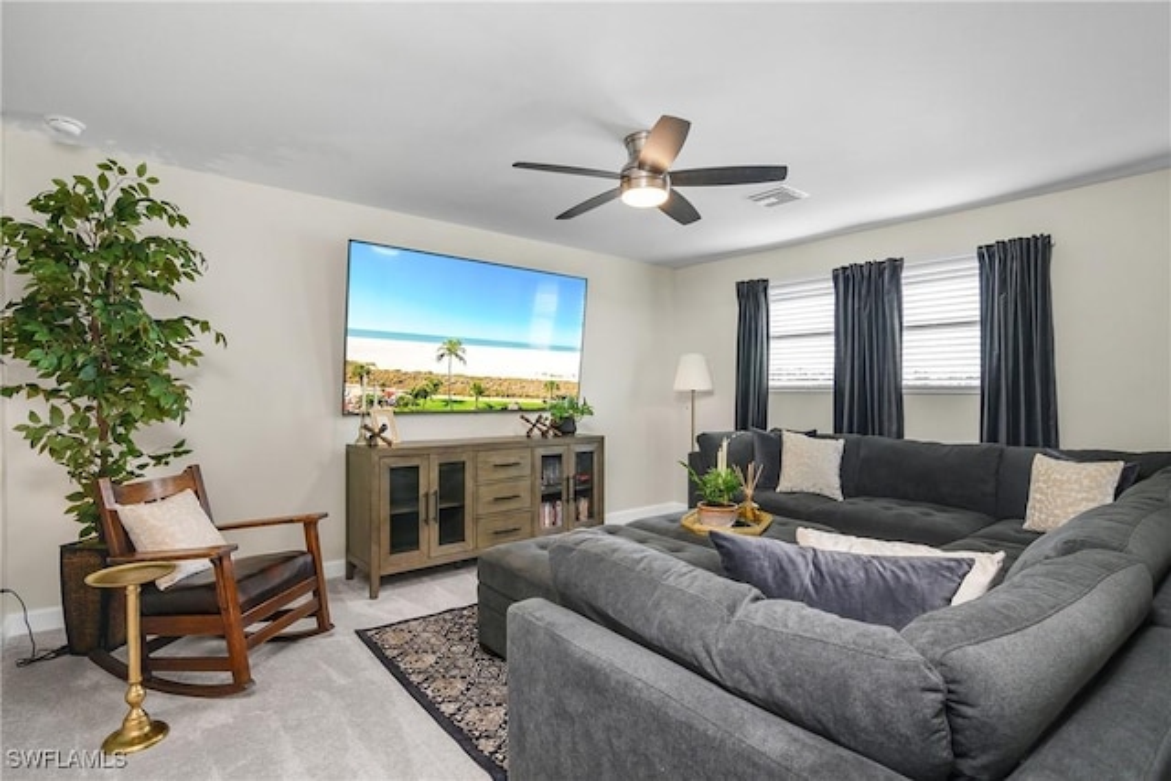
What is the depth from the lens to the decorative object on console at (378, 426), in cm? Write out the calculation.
Edge pixels: (377, 405), (377, 446)
Real span across the line of sight ≈ 26.4 cm
Span in pixels = 446 - 405 = 41 px
Focal length ≈ 580 px
Depth = focal length × real span / span in pixels = 580 × 26.4 / 41 = 373.5 cm
